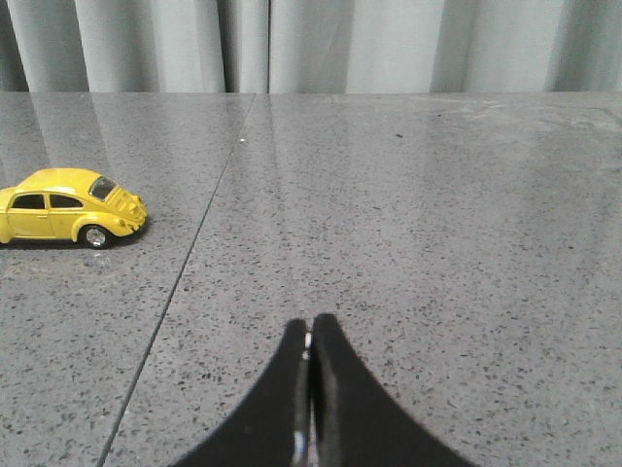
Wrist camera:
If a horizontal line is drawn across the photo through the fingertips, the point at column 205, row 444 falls below it.
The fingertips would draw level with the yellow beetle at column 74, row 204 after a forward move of 178 mm.
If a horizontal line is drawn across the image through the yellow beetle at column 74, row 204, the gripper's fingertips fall below it.
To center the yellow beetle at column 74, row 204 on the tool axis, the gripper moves 146 mm left and 22 mm down.
